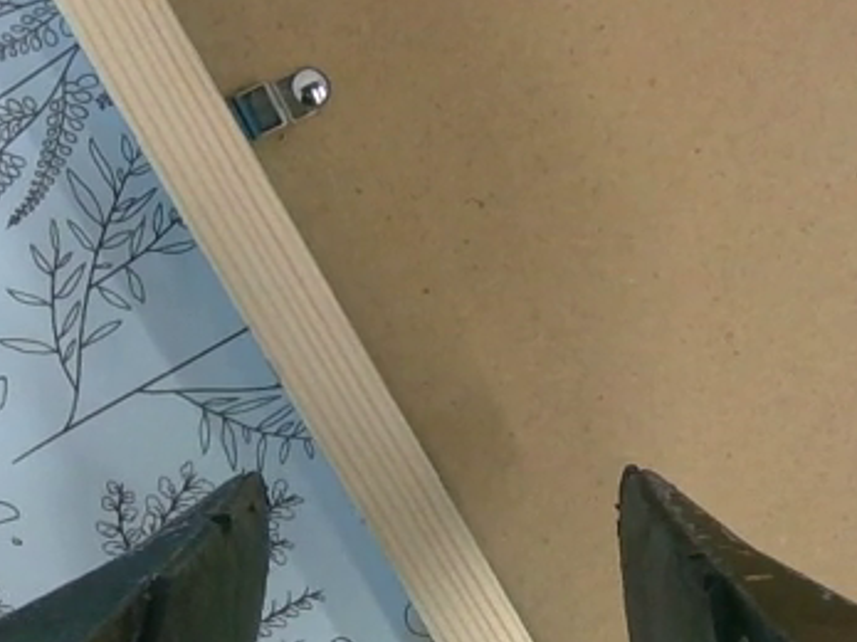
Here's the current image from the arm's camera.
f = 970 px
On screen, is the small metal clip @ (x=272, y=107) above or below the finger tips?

above

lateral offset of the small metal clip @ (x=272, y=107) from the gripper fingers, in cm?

2.7 centimetres to the left

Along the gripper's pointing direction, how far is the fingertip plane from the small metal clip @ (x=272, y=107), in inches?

around 2.1 inches

